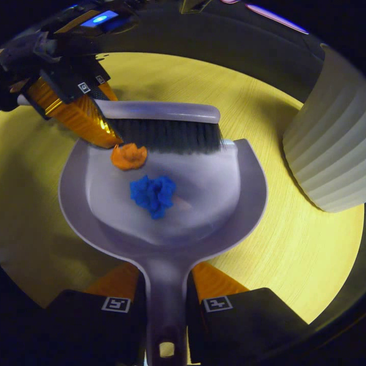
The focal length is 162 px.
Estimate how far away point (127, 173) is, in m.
0.175
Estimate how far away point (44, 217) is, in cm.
16.4
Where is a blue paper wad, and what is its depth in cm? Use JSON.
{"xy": [153, 194], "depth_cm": 15.7}
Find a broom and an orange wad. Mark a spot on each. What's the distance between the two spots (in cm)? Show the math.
Broom: at (163, 122), depth ~ 15.6 cm
Orange wad: at (129, 156), depth ~ 16.3 cm
Offset in the image plane ~ 5.4 cm
Depth offset = 16.3 - 15.6 = 0.7 cm
Straight-line distance = sqrt(offset in the image plane**2 + depth offset**2) = sqrt(5.4**2 + 0.7**2) = 5.4 cm
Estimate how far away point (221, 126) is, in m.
0.208
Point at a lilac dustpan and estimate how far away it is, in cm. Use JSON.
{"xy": [194, 203], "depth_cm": 15.9}
